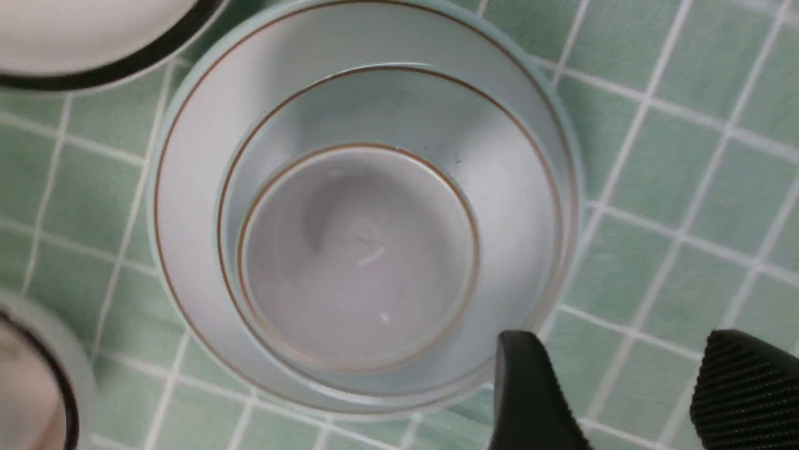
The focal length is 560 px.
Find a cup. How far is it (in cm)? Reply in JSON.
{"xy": [356, 256], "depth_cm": 24.5}
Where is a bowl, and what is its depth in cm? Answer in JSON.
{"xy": [517, 181], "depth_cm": 23.0}
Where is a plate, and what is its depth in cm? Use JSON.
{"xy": [181, 207], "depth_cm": 23.0}
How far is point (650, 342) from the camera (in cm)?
25.9
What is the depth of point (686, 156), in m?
0.24
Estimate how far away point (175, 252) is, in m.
0.23
